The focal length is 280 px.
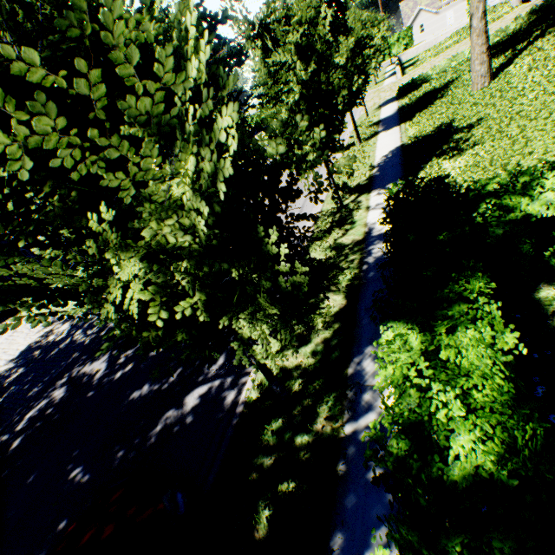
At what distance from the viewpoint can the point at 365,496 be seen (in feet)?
11.3

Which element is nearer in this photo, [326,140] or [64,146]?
[64,146]

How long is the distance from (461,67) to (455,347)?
23.2 meters

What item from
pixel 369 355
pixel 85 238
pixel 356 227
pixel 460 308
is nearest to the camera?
pixel 85 238

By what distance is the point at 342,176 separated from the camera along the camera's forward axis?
42.8 ft

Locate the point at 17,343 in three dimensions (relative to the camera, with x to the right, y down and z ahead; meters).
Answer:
(-13.51, 3.45, 14.44)

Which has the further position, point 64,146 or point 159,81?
point 159,81

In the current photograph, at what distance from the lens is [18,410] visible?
366 inches

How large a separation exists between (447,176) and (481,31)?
12.0 meters

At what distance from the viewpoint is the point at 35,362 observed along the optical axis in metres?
12.1

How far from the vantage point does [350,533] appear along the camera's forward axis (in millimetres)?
3229

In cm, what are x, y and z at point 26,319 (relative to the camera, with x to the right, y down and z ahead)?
(-227, 38, 251)

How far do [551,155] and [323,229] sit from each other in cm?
595

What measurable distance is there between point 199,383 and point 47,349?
1070cm

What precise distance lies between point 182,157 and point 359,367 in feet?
14.5

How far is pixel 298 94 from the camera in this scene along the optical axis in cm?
760

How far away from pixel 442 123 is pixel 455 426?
14.1 meters

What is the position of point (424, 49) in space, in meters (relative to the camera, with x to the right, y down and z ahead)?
(21.72, -33.63, 41.00)

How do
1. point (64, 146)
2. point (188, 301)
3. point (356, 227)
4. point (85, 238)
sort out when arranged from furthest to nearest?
1. point (356, 227)
2. point (85, 238)
3. point (188, 301)
4. point (64, 146)

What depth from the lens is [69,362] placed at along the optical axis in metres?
10.5

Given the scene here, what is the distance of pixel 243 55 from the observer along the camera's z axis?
2.19 meters

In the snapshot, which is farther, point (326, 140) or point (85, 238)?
point (326, 140)

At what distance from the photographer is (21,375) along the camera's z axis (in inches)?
460
